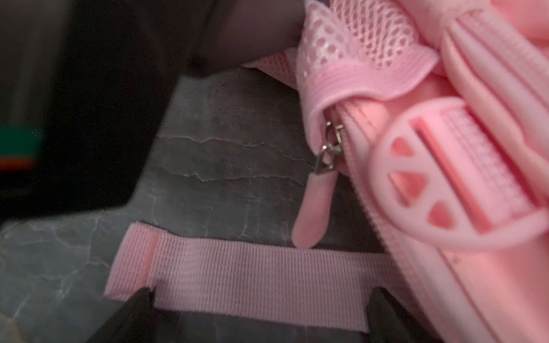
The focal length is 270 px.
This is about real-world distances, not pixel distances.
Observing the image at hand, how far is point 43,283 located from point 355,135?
12.1cm

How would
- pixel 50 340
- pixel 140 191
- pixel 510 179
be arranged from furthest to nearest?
pixel 140 191 → pixel 50 340 → pixel 510 179

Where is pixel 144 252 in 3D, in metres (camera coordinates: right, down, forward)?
(-0.054, 0.031, 0.112)

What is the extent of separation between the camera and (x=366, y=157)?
0.07 meters

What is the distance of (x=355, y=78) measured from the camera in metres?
0.07

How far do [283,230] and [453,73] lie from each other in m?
0.08

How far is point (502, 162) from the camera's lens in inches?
2.58

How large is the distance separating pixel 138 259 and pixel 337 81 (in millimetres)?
98

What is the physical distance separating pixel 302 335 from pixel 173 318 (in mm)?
48

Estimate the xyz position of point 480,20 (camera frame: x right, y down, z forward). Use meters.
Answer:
(0.050, -0.035, 0.069)

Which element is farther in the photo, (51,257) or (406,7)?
(51,257)

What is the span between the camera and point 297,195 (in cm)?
13.8

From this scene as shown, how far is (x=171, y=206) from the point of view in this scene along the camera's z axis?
12.4 centimetres

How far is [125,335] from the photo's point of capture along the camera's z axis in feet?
0.26

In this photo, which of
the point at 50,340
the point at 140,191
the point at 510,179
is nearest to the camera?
the point at 510,179

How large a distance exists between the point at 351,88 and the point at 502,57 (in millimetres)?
35

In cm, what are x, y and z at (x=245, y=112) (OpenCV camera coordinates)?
(-1.8, -3.4, 16.2)

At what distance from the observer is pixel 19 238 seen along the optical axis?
0.11 metres

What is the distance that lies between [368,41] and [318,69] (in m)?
0.02

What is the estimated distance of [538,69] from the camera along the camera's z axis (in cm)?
6.4

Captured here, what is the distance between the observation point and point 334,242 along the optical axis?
0.414 ft

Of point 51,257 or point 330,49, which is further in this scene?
point 51,257

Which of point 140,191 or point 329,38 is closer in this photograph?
point 329,38
